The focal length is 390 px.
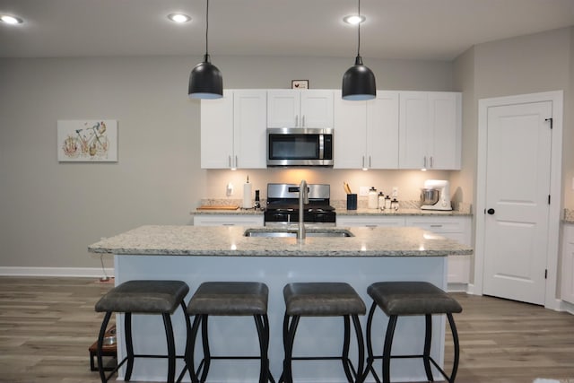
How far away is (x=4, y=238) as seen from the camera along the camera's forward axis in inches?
194

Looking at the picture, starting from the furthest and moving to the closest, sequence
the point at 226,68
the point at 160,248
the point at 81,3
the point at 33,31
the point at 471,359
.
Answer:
the point at 226,68
the point at 33,31
the point at 81,3
the point at 471,359
the point at 160,248

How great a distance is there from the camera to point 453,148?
451 centimetres

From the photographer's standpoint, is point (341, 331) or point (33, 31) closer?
point (341, 331)

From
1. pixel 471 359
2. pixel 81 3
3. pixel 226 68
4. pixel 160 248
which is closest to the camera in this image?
pixel 160 248

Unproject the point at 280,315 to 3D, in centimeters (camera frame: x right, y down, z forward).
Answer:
(-4, 75, 238)

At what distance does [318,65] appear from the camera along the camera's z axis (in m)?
4.76

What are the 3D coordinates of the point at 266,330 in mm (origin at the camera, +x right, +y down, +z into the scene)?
(-107, 735, 2082)

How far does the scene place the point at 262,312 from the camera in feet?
6.37

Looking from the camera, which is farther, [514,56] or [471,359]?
[514,56]

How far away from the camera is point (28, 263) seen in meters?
4.93

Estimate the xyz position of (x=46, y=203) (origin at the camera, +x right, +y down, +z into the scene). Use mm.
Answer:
(-3007, 146, 4918)

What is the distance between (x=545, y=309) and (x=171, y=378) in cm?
355

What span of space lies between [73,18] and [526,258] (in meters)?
4.94

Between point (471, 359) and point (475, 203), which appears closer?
point (471, 359)

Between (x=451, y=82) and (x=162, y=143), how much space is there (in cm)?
365

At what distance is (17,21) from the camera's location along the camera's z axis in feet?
12.1

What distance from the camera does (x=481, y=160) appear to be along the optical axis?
13.8 feet

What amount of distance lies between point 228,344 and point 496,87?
3.70m

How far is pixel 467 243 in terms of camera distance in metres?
4.36

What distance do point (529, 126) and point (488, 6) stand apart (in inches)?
51.6

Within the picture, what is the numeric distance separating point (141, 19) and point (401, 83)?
3007mm

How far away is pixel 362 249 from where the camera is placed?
2082 millimetres
